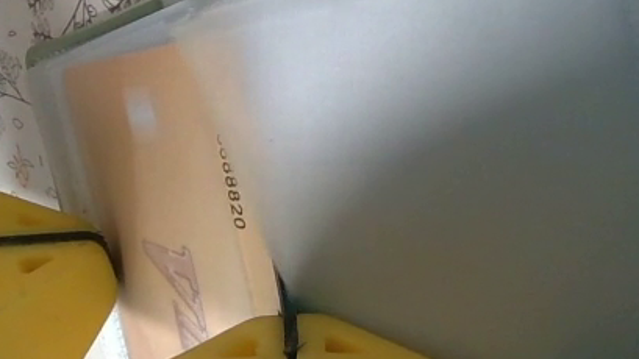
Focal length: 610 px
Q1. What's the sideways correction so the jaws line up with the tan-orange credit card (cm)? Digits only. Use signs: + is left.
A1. 2.3

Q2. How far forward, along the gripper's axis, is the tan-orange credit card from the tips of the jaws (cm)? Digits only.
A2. 3.1

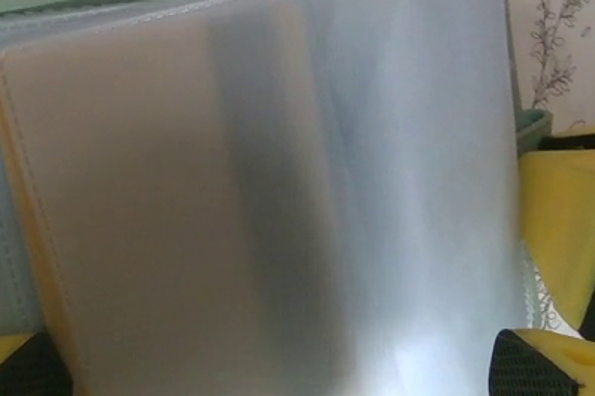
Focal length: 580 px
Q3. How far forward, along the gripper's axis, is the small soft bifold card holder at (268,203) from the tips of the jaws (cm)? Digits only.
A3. 2.1

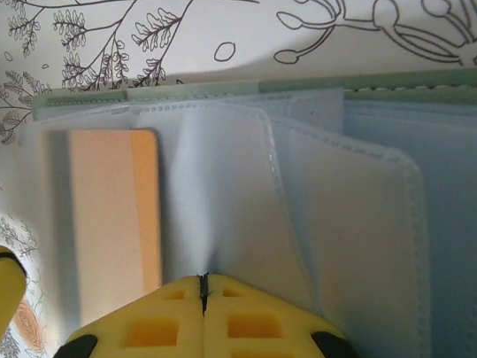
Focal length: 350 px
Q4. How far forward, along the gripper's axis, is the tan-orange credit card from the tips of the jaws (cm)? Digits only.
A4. 2.6

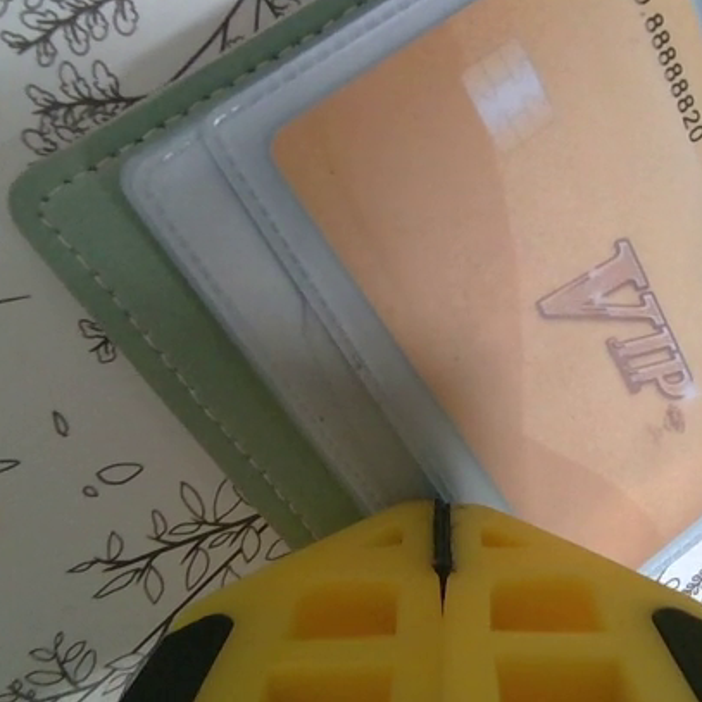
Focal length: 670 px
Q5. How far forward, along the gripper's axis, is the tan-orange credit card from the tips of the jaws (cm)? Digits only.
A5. 1.1

